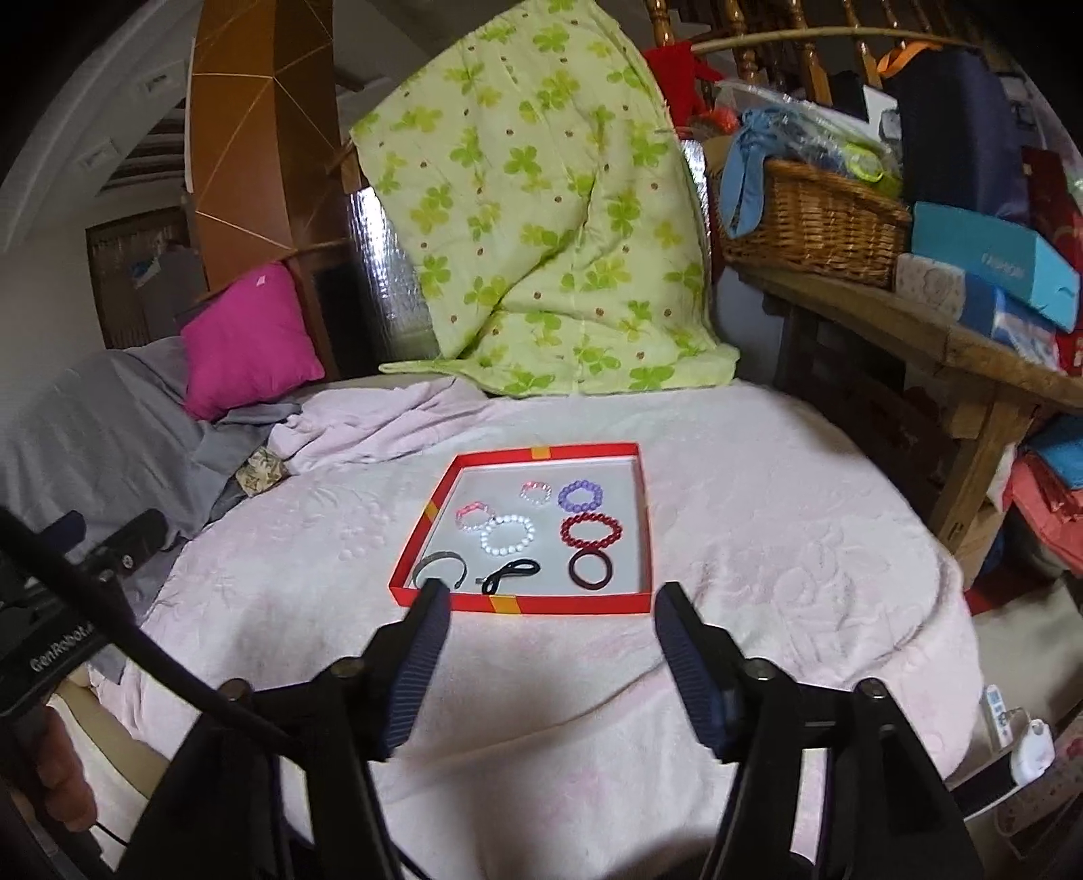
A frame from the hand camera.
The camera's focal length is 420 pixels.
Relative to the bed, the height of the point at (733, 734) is 244 mm.
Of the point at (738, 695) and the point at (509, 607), the point at (738, 695) is higher.
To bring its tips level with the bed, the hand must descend 223 mm.
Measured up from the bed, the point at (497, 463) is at 17 mm.
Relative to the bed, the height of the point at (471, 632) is 0 mm.
